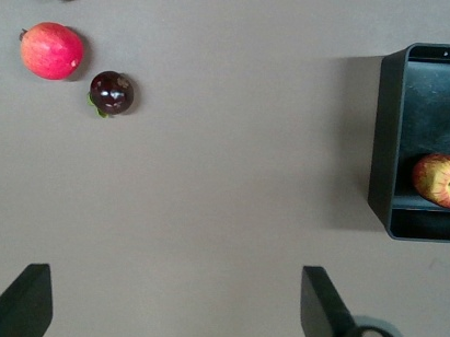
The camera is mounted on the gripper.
Grasp planning: width of the small dark fruit at 110,95?
A. 0.097 m
B. 0.161 m
C. 0.059 m
D. 0.036 m
C. 0.059 m
distance from camera to the small dark fruit at 110,95?
A. 0.941 m
B. 1.553 m
C. 0.570 m
C. 0.570 m
how far apart the box at 441,90 and the apple at 446,179
A. 0.085 m
B. 0.132 m
B. 0.132 m
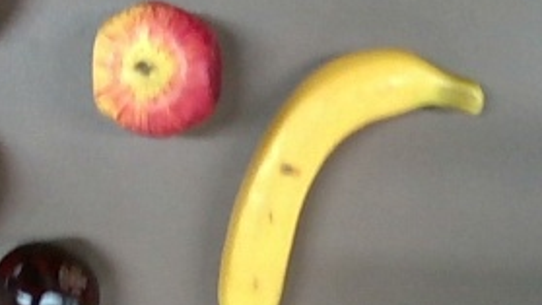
Grasp planning: width of the apple at 158,51?
A. 0.062 m
B. 0.030 m
A. 0.062 m
distance from camera to the banana at 364,88?
A. 0.679 m
B. 0.391 m
B. 0.391 m
how far apart the small dark fruit at 45,292 and the banana at 364,88
A. 0.125 m
B. 0.200 m
B. 0.200 m
